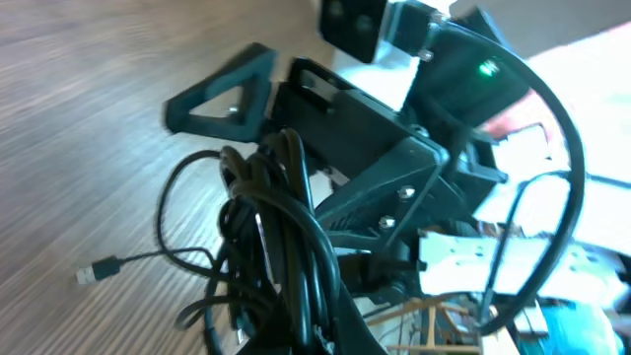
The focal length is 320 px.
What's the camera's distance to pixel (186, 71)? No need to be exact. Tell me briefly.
Depth: 385mm.
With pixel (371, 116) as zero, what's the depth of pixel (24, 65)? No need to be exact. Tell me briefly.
80mm more distance.
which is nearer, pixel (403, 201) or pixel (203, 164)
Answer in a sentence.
Pixel (403, 201) is in front.
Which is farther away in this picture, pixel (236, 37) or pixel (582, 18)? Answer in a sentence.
Pixel (582, 18) lies farther out.
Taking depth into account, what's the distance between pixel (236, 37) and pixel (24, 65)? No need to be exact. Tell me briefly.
Roughly 280mm in a straight line.
